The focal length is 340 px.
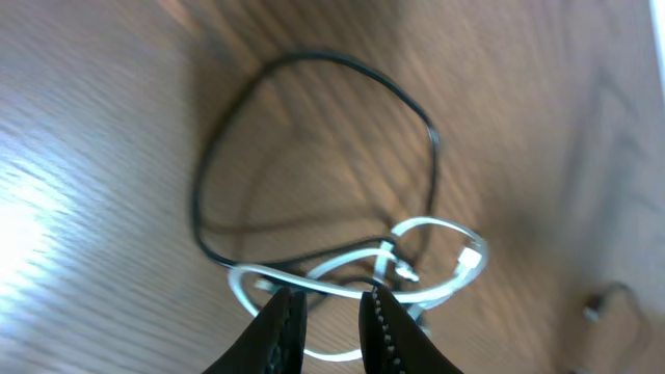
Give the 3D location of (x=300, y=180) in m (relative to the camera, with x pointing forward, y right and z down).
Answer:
(0.200, -0.020, -0.004)

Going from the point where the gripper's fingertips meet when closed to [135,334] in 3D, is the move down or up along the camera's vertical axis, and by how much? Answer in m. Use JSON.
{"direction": "down", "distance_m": 0.044}

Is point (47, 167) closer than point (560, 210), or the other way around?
point (47, 167)

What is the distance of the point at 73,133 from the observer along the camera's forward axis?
0.472ft

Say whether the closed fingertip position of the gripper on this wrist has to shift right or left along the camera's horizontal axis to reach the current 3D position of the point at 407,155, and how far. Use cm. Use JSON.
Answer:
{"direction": "right", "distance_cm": 5.1}

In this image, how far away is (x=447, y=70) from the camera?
23.2cm

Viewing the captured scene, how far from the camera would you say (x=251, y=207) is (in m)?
0.190

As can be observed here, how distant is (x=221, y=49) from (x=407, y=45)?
0.375ft

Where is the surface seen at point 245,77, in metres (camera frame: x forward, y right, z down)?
(0.171, -0.045, -0.056)

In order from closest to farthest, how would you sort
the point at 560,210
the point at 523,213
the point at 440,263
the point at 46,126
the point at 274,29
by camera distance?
the point at 46,126 < the point at 274,29 < the point at 440,263 < the point at 523,213 < the point at 560,210

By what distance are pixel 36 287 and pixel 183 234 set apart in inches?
2.54

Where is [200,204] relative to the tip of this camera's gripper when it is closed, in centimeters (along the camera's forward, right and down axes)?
(8.1, -7.0, -2.5)

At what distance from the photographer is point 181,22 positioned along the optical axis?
0.152m

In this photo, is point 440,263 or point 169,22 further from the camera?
point 440,263

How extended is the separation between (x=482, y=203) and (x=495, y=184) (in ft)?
0.065

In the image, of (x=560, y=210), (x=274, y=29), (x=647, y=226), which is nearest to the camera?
(x=274, y=29)

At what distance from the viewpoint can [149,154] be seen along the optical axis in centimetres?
15.9

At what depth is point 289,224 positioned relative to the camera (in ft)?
0.669

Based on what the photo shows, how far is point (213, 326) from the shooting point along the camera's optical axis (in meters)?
0.197

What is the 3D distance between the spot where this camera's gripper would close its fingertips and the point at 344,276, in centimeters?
14.1

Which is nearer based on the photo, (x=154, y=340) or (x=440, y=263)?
(x=154, y=340)

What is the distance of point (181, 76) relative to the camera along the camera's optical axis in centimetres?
15.8

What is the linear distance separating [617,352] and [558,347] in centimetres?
21.3

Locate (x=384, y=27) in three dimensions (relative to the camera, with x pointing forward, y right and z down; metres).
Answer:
(0.201, 0.030, -0.096)

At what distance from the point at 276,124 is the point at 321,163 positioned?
0.120 feet

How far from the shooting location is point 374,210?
0.232 m
